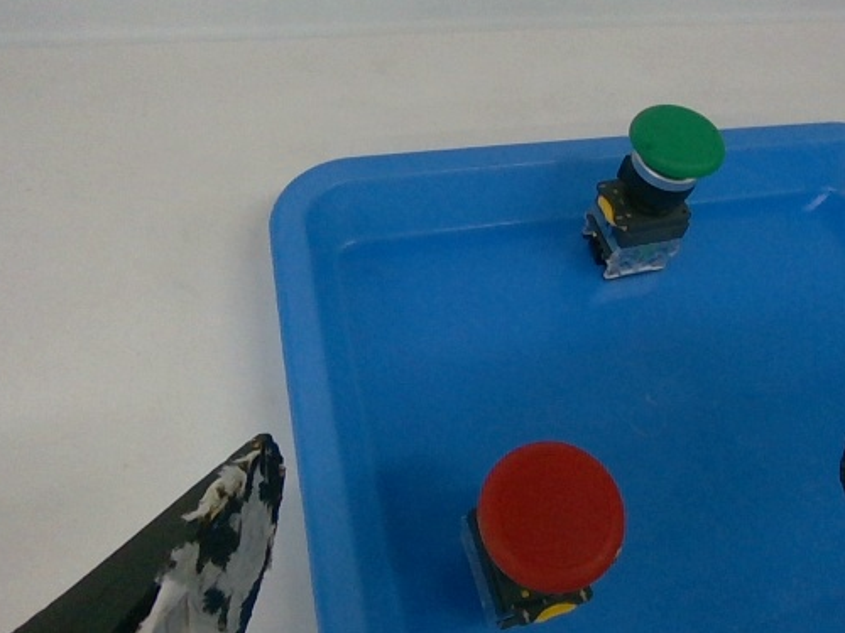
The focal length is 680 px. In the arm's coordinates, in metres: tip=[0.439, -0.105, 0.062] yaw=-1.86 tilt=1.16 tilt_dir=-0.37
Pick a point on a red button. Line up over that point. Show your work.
Red button: pixel (548, 517)
Spot straight below the gripper: (459, 632)
Error right in the image ≈ 0.015 m
Error up in the image ≈ 0.016 m
Image right, in the arm's axes = (cos(yaw), sin(yaw)) = (cos(-1.86), sin(-1.86)) = (-0.285, -0.958)
Image up, in the arm's axes = (-sin(yaw), cos(yaw)) = (0.958, -0.285)
Move = error right * image right + error up * image up = 0.015 * (-0.285, -0.958) + 0.016 * (0.958, -0.285) = (0.011, -0.019) m
Target = tip + move = (0.439, -0.105) + (0.011, -0.019) = (0.450, -0.124) m
Distance to move = sqrt(0.011^2 + (-0.019)^2) = 0.022 m
Lined up already (within 0.02 m)? 0.022 >= 0.02, so no
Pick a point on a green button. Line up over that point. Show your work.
Green button: pixel (676, 142)
Spot straight below the gripper: (459, 632)
Error right in the image ≈ 0.074 m
Error up in the image ≈ 0.166 m
Image right, in the arm's axes = (cos(yaw), sin(yaw)) = (cos(-1.86), sin(-1.86)) = (-0.285, -0.958)
Image up, in the arm's axes = (-sin(yaw), cos(yaw)) = (0.958, -0.285)
Move = error right * image right + error up * image up = 0.074 * (-0.285, -0.958) + 0.166 * (0.958, -0.285) = (0.138, -0.118) m
Target = tip + move = (0.439, -0.105) + (0.138, -0.118) = (0.577, -0.223) m
Distance to move = sqrt(0.138^2 + (-0.118)^2) = 0.182 m
Lined up already (within 0.02 m)? 0.182 >= 0.02, so no
